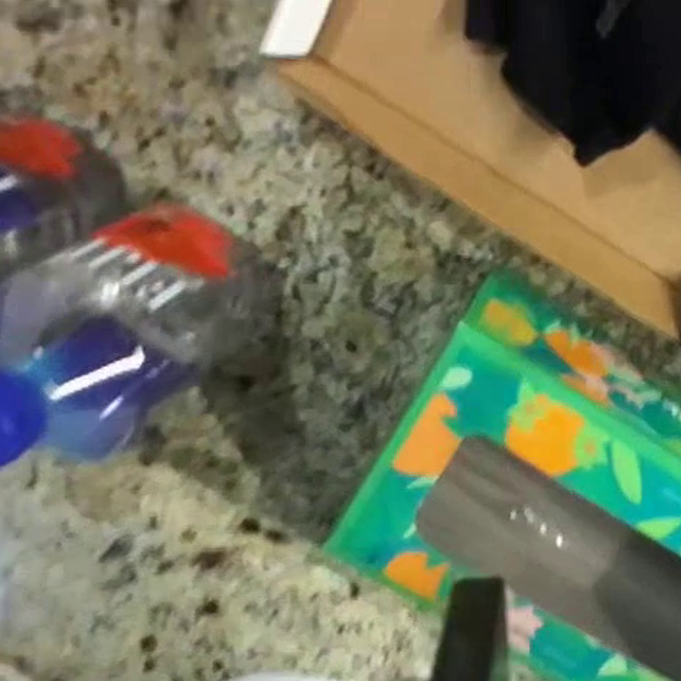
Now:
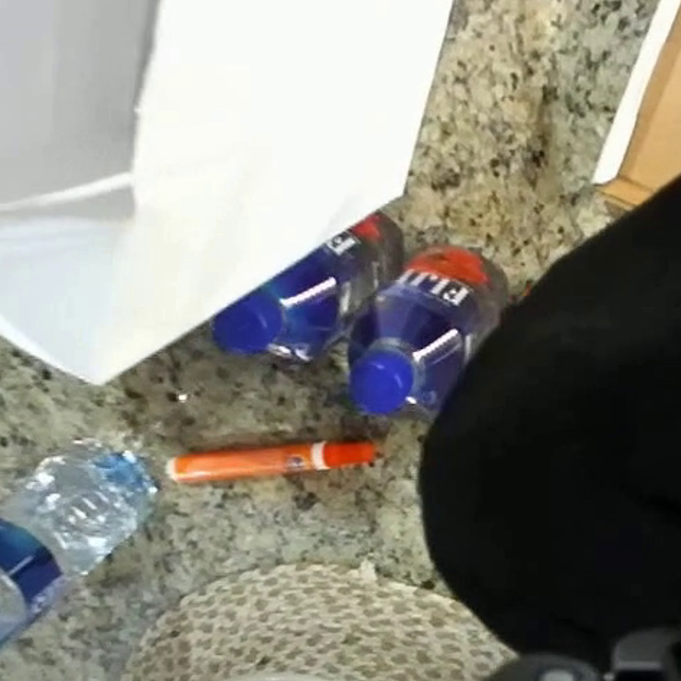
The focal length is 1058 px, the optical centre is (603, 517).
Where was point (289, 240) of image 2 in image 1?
out of view
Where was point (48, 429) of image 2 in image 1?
out of view
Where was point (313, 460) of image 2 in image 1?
out of view
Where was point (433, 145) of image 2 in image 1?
out of view
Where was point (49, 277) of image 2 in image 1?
out of view
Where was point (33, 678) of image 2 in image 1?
out of view
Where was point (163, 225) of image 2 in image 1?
out of view
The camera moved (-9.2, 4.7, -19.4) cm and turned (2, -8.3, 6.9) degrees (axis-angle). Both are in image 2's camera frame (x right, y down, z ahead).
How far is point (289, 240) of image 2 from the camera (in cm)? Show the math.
Match in image 1: out of view, so can't triangulate
Depth by eye ~ 51.6 cm
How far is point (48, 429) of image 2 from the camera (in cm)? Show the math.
Match in image 1: out of view, so can't triangulate
Depth by eye ~ 65.4 cm
